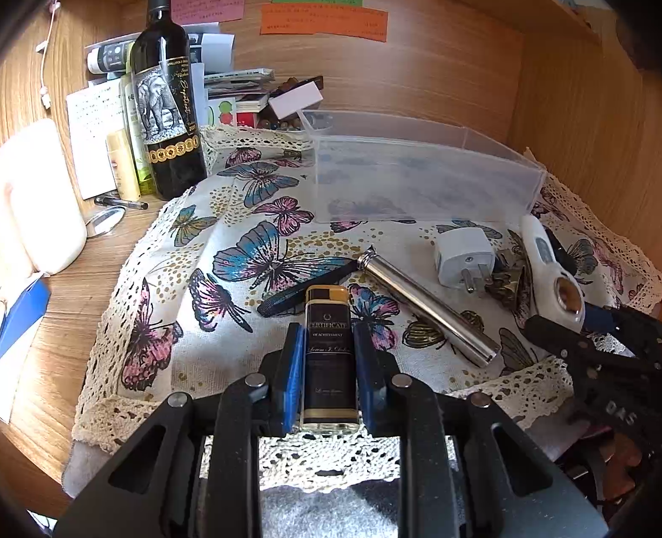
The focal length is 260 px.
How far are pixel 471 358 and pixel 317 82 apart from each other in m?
0.401

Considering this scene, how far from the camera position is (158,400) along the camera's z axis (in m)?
0.091

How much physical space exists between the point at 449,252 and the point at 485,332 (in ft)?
0.184

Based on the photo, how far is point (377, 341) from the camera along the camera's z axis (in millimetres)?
130

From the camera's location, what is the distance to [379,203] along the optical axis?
0.208 m

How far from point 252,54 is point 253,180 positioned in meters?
0.257

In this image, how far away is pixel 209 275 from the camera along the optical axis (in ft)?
0.491

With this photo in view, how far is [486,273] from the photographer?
150mm

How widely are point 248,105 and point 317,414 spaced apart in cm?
33.8

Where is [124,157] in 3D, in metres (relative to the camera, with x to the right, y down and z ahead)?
(-0.252, -0.135, 0.218)

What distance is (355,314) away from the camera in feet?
0.473

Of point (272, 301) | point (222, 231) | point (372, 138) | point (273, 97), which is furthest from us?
point (273, 97)

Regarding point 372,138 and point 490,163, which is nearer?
point 372,138

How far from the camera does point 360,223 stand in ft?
0.698

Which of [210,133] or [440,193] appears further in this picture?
[210,133]

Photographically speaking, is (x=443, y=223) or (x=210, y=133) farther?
(x=210, y=133)

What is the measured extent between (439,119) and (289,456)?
0.542 meters

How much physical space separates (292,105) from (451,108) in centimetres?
31.4

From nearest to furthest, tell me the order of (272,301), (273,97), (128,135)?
(272,301), (128,135), (273,97)

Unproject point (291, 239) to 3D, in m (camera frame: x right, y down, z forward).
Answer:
(-0.029, -0.022, 0.190)

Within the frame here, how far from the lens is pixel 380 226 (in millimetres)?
210

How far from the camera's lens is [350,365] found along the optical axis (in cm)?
9.9

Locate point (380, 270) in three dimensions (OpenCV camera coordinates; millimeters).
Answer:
(31, 1, 158)
